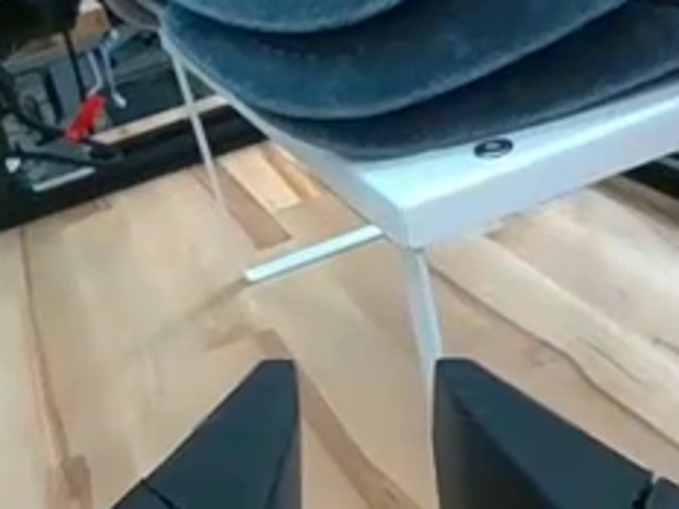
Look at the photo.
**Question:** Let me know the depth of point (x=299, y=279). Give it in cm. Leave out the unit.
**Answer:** 55.5

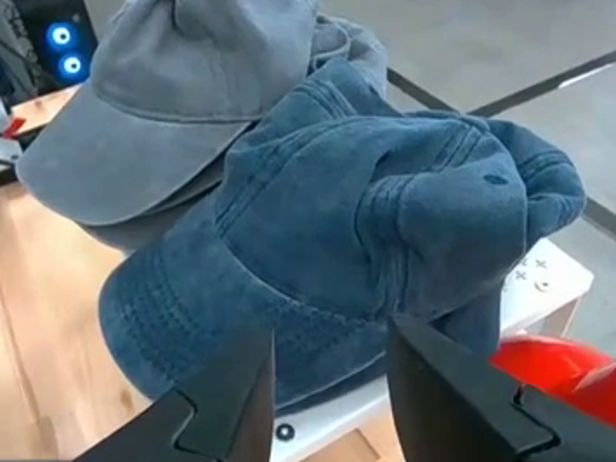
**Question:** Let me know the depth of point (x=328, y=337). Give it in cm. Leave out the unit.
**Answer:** 25.4

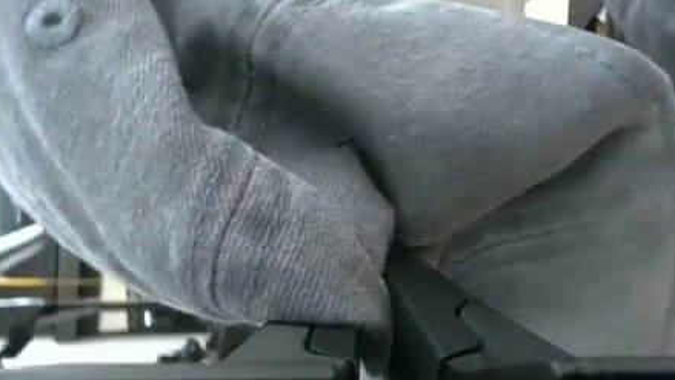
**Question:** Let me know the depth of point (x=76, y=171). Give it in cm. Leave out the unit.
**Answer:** 8.5

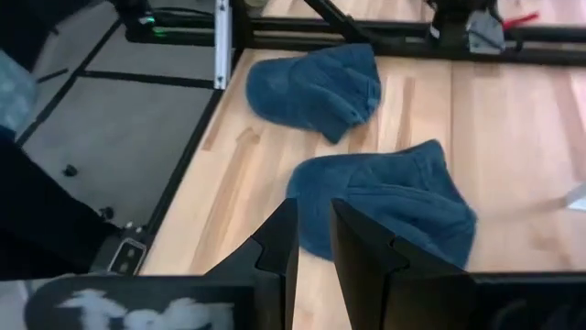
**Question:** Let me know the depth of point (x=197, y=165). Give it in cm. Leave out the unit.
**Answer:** 46.4

